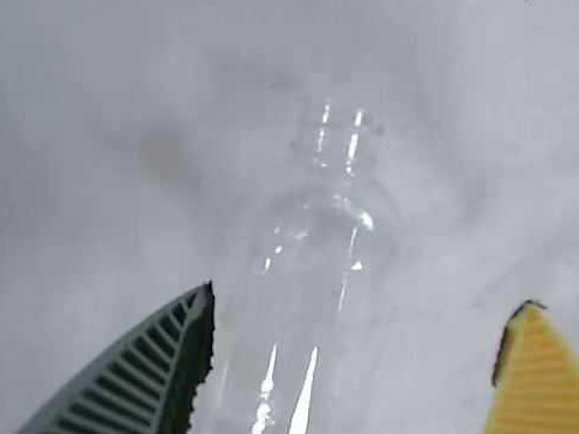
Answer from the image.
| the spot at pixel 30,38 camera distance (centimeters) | 13.1 |
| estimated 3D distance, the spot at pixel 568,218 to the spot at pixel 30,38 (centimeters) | 15.2 |
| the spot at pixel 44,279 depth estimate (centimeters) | 14.6 |
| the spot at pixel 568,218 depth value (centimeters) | 15.9 |
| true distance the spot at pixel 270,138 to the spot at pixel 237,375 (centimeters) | 7.0 |
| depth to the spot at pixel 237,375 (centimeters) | 15.9 |
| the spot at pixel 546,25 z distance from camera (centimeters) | 14.5 |
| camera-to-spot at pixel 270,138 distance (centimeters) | 14.3 |
